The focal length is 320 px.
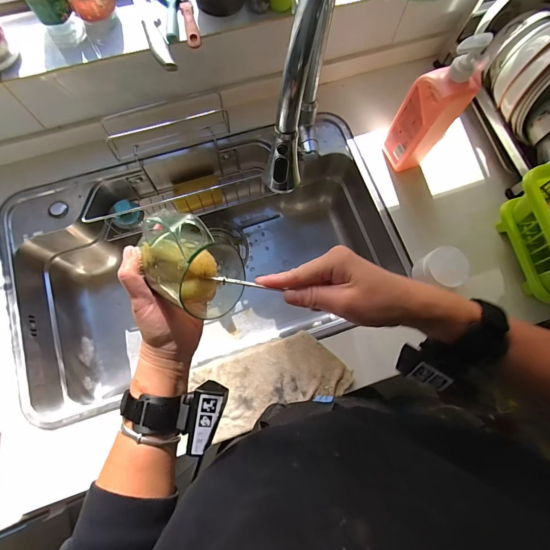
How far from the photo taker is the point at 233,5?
1.978ft

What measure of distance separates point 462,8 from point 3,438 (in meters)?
1.245

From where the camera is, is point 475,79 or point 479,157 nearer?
point 475,79

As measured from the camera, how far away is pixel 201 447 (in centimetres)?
33.2

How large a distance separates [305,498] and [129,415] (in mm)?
182

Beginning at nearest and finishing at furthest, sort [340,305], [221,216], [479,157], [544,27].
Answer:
[340,305], [544,27], [479,157], [221,216]

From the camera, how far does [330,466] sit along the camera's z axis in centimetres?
28.2

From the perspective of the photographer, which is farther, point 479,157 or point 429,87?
point 479,157

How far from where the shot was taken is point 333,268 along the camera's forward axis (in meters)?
0.285

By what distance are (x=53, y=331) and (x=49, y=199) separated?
29.4cm

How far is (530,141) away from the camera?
0.666 m

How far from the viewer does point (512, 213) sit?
2.069 feet

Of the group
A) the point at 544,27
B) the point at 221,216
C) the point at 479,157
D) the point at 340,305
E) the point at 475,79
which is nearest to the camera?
the point at 340,305

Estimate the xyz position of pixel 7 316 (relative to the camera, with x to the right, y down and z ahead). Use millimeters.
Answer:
(-527, 82, 633)

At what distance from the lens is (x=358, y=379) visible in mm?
619

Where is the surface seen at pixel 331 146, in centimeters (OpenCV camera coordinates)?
(13.6, -31.1, 77.4)

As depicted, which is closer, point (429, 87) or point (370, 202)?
point (429, 87)

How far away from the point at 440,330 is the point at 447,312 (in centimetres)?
2.6

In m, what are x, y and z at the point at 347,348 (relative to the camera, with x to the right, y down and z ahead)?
(0.142, 0.145, 0.632)

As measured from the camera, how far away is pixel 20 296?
2.155 ft

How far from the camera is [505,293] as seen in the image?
0.668 metres

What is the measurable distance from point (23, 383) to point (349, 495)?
2.097 ft

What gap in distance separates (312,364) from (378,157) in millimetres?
494
